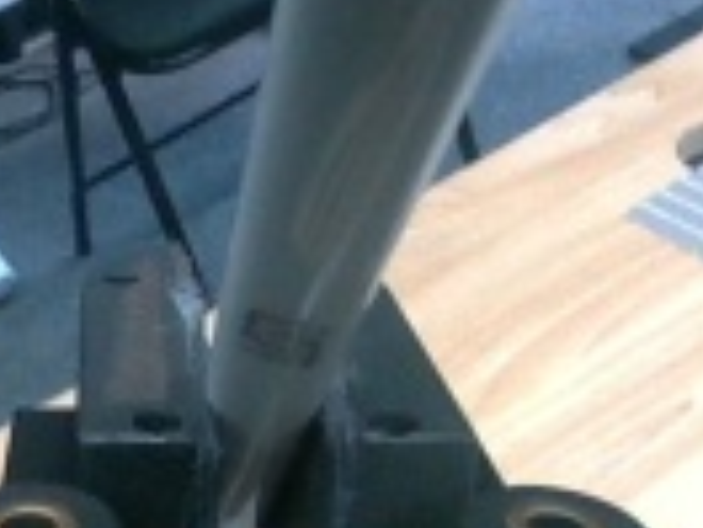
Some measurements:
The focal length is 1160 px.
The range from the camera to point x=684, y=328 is 1.7 ft.
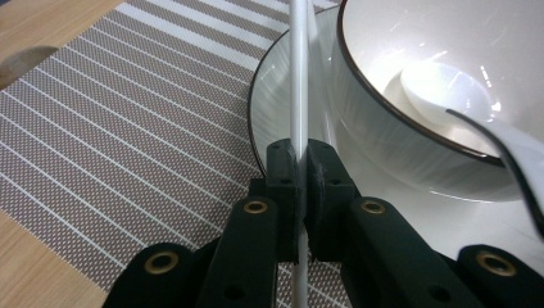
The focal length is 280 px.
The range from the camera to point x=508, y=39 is 0.4 ft.
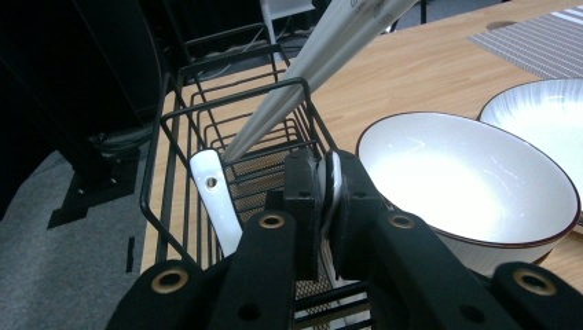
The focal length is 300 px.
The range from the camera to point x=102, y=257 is 3.3 ft.
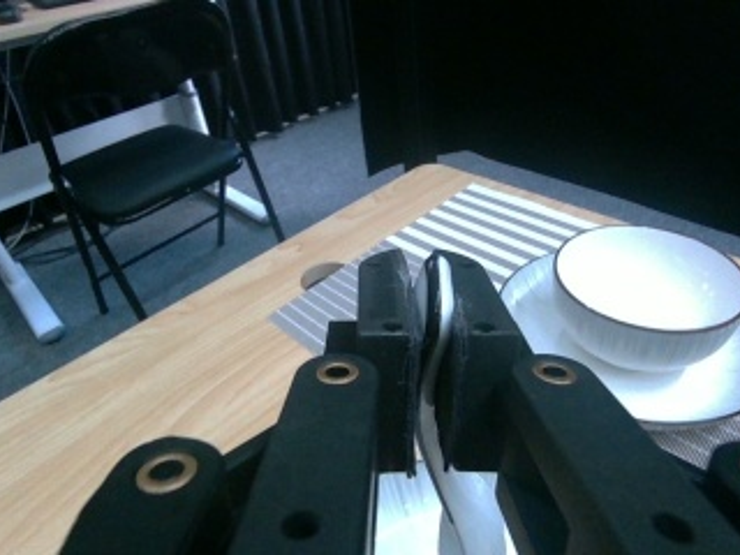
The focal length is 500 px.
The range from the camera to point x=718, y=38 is 3.4 ft.
